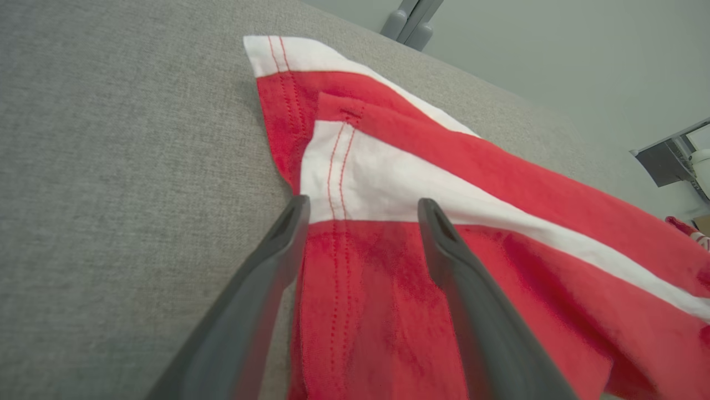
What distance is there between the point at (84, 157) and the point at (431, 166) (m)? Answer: Around 0.138 m.
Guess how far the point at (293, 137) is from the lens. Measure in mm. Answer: Around 128 mm.
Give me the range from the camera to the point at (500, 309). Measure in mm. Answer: Around 62 mm.
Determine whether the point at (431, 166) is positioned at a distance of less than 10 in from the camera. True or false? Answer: True.
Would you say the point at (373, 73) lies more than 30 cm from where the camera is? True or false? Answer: False.
